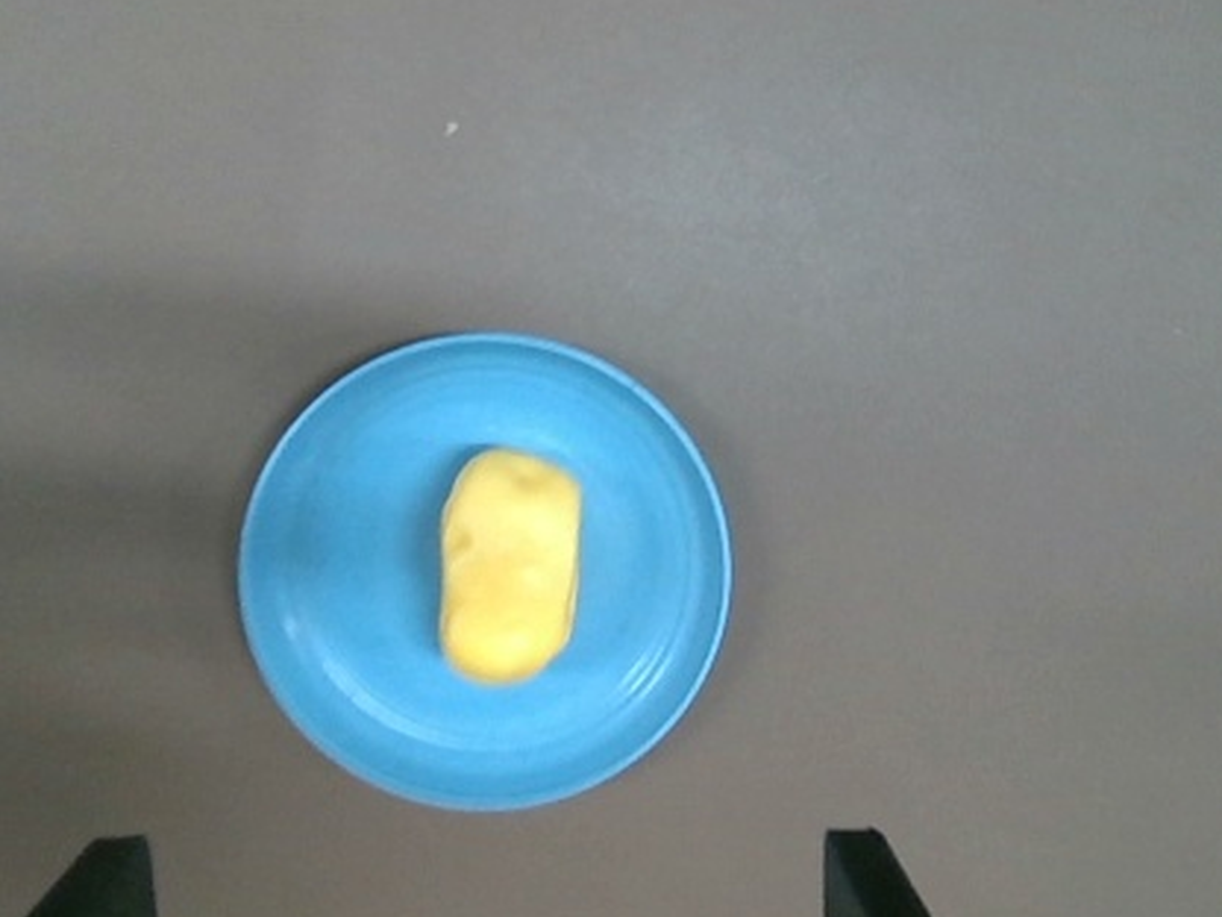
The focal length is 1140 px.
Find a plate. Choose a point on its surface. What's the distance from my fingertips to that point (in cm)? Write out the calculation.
Where the fingertips would meet: at (490, 853), depth: about 16.4 cm
Plate: at (339, 554), depth: about 46.6 cm
Forward = object depth - fingertip depth = 46.6 - 16.4 = 30.2 cm
Right of the fingertips: about -8.2 cm
Down from the fingertips: about -1.3 cm
Total distance = sqrt(forward^2 + right^2 + down^2) = sqrt(30.2^2 + (-8.2)^2 + (-1.3)^2) = 31.3 cm
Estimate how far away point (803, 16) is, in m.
0.445
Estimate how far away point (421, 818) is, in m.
0.496
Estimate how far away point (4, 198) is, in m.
0.448
